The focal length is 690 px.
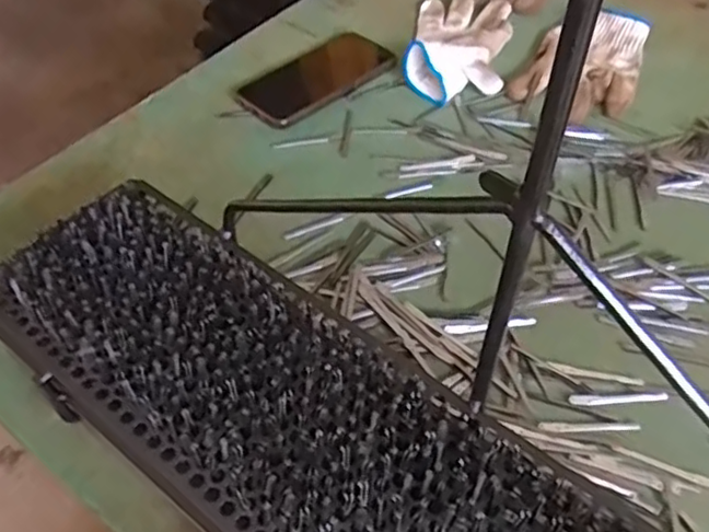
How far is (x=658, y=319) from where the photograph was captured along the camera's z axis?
0.516 meters

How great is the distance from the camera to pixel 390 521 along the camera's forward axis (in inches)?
13.91

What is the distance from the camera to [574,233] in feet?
1.869

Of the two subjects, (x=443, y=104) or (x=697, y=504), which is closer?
(x=697, y=504)

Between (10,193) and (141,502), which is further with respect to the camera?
(10,193)

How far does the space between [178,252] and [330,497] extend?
0.637ft

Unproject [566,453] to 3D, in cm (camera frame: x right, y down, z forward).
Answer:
(13.7, 12.2, 44.9)

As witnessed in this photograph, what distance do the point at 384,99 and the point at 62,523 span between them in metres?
0.799

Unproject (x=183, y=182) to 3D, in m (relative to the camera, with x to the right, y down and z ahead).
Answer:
(-0.155, -0.076, 0.627)

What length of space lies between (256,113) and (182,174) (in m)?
0.098

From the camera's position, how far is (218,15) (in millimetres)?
1672

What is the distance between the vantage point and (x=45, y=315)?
0.432 meters

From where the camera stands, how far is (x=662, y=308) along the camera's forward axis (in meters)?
0.522

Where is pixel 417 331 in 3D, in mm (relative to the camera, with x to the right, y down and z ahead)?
(46, 48, 508)

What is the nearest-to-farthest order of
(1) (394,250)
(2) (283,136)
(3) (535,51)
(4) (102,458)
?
(4) (102,458), (1) (394,250), (2) (283,136), (3) (535,51)

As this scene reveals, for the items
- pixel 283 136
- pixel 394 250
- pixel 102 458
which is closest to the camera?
pixel 102 458

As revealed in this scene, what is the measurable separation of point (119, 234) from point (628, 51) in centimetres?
56.4

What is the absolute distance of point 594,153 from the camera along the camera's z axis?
641mm

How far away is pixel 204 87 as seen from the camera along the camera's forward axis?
2.262 feet

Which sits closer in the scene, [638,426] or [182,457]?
[182,457]

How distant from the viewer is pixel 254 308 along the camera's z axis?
428 millimetres

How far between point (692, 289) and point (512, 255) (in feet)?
1.000

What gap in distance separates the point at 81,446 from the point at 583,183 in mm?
460
